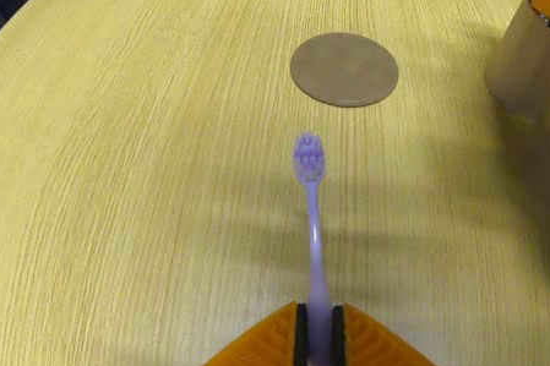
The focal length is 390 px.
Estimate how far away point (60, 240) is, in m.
0.20
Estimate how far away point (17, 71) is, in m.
0.27
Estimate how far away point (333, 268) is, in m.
0.21
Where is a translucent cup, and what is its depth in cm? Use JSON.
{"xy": [540, 72], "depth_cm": 26.1}
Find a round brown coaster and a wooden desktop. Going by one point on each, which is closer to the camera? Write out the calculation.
Round brown coaster: pixel (344, 69), depth: about 30.6 cm
Wooden desktop: pixel (60, 195), depth: about 21.2 cm
Compare the depths: 21.2 < 30.6
Closer to the camera: wooden desktop
